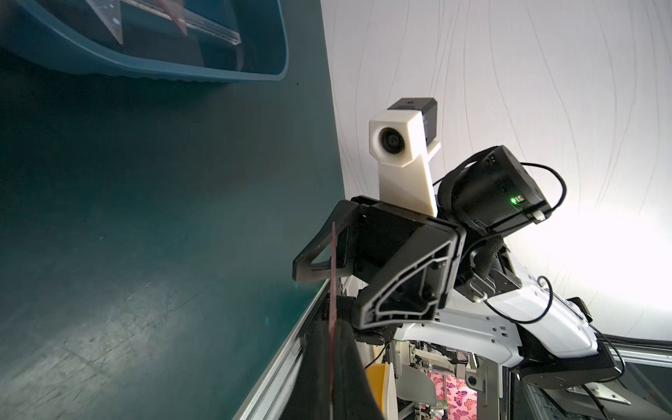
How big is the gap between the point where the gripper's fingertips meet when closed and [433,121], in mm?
157

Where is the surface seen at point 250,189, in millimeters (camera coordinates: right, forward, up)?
(-105, 298, 17)

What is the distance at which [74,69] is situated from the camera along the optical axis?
0.141m

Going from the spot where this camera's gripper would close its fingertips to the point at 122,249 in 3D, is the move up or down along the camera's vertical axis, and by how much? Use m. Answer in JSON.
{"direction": "up", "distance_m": 0.020}

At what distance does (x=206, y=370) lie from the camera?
0.739 ft

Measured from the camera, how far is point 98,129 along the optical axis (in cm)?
16.1

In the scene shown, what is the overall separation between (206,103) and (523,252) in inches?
30.77

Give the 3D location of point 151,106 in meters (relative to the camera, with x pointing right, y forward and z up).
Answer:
(-0.150, 0.193, 0.076)

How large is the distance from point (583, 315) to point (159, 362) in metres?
0.512

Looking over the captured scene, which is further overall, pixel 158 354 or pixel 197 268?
pixel 197 268

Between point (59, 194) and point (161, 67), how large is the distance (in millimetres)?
94

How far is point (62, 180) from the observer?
14.3 centimetres

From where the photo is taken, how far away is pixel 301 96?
1.463 feet

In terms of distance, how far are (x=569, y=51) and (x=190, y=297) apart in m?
0.806

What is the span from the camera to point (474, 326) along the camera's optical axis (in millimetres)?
391

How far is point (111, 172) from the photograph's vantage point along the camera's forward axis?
0.166 metres

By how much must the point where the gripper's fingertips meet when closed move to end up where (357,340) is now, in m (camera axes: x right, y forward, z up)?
(0.041, 0.294, -0.160)

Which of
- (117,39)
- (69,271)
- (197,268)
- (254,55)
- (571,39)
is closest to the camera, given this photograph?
(69,271)

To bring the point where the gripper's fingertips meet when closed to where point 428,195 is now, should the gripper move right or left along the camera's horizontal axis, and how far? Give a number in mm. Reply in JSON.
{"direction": "right", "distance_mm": 71}

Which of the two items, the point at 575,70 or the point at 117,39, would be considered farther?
the point at 575,70

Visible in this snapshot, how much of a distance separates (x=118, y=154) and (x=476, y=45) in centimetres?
68.8

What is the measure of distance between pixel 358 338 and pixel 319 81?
19.60 inches

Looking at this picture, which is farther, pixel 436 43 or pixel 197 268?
pixel 436 43

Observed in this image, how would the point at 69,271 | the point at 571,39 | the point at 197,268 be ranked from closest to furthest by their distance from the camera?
the point at 69,271
the point at 197,268
the point at 571,39

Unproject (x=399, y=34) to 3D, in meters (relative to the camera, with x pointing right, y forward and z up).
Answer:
(0.163, 0.573, 0.388)

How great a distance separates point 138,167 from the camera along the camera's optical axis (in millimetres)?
182

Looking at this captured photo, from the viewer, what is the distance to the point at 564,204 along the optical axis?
584 mm
